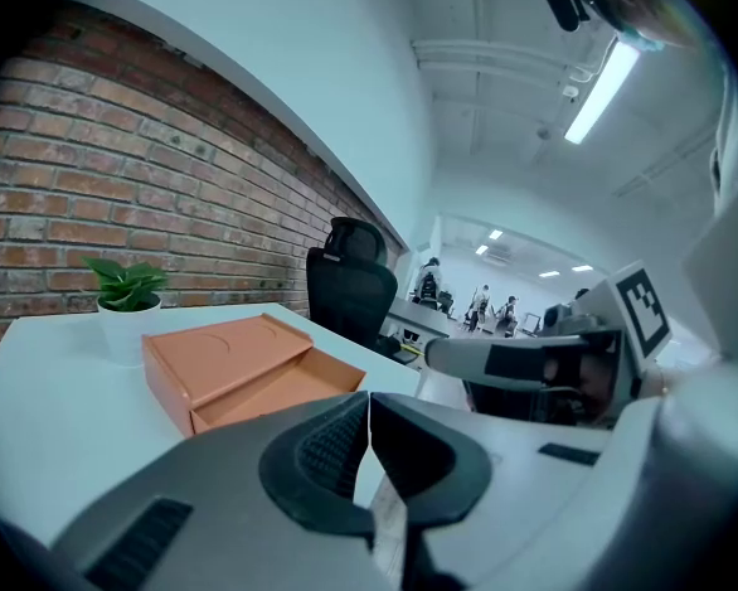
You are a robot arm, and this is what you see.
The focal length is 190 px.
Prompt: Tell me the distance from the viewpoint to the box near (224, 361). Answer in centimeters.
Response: I'd say 21.1 centimeters.

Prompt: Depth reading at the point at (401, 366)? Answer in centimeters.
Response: 53.8 centimeters from the camera.

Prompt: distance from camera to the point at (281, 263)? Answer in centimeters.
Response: About 86.5 centimeters from the camera.

